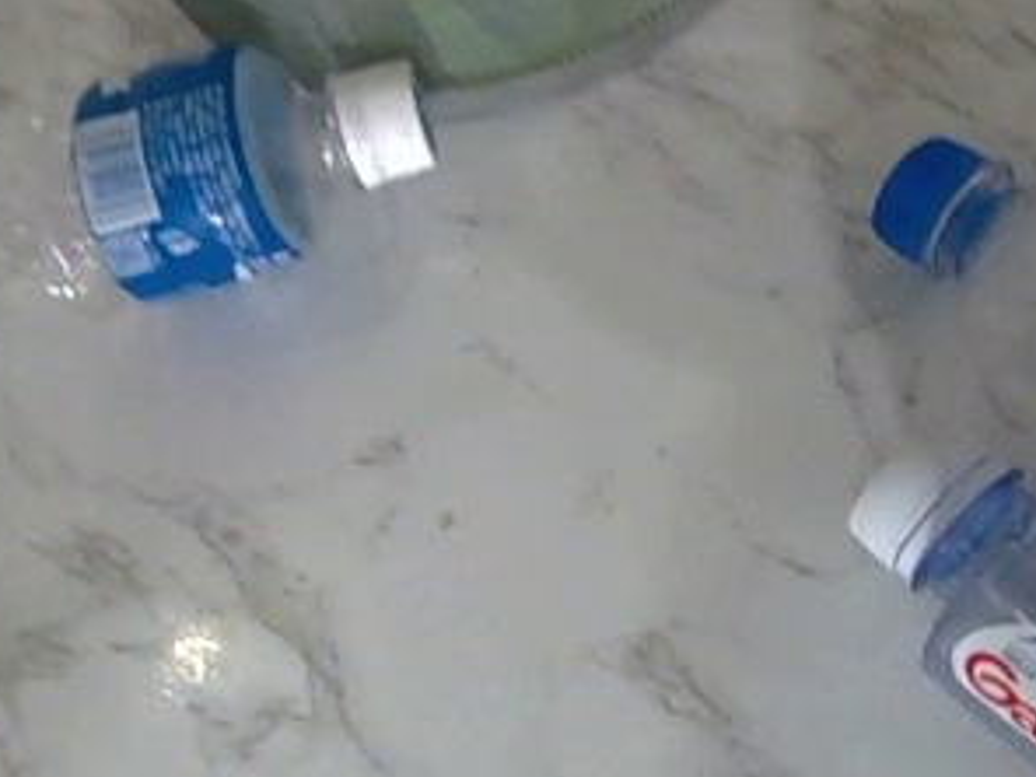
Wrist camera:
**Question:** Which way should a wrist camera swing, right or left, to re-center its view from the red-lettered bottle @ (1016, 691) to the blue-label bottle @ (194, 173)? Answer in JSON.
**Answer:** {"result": "left"}

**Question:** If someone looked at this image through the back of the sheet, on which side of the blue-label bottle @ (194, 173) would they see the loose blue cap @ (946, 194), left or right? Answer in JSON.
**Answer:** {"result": "left"}

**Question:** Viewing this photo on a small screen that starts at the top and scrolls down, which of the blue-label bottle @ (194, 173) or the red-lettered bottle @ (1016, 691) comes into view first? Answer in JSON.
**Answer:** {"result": "the blue-label bottle"}

